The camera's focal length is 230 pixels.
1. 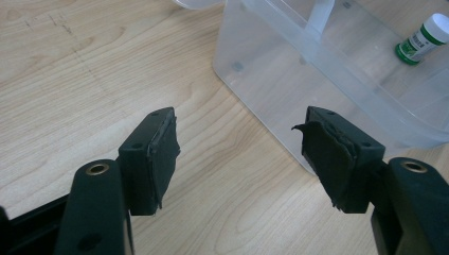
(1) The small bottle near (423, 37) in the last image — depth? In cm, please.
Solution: 29.9 centimetres
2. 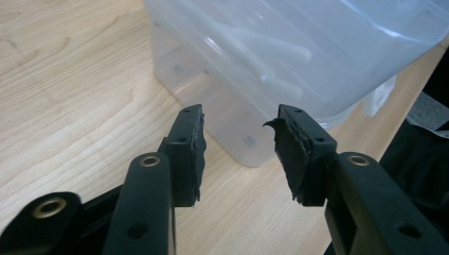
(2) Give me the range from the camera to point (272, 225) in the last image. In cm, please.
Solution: 22.6 centimetres
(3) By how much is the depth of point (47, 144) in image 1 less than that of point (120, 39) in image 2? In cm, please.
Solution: 10.1 centimetres
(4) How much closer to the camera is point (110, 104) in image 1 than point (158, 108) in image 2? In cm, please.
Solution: 4.9 centimetres
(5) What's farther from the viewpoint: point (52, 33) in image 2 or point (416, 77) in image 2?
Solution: point (416, 77) in image 2
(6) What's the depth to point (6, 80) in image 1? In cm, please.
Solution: 18.9 centimetres
